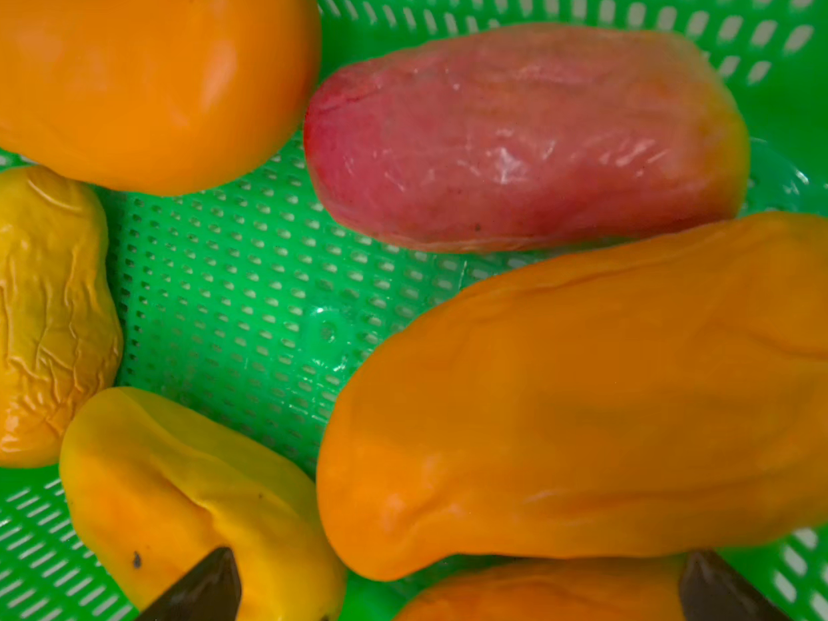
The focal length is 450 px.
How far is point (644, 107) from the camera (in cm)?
10.1
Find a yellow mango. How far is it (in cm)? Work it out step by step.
Location: (174, 486)
Endpoints: (61, 453), (342, 602)
Span in pixels = √((342 − 61)² + (602 − 453)²) = 318 px
True span ≈ 11.9 cm
Distance from the camera = focal length × true span / span in pixels = 450 × 11.9 / 318 = 16.8 cm
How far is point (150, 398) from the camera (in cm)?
18.2
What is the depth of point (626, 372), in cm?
9.0
